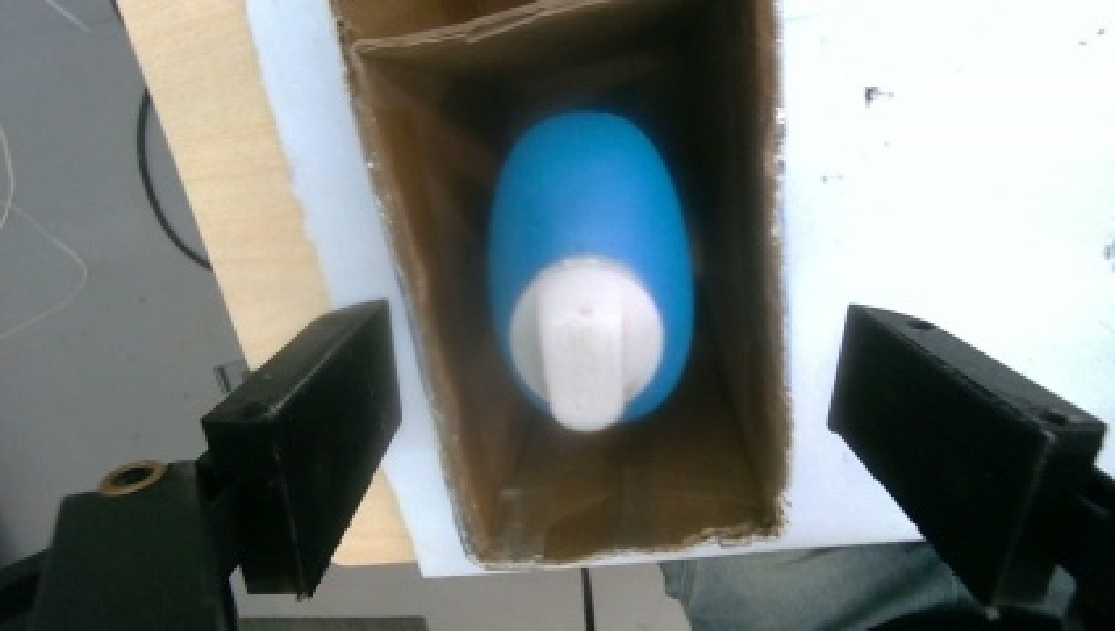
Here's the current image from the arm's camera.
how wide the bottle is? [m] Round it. Probably around 0.05 meters.
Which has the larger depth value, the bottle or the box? The more distant is the box.
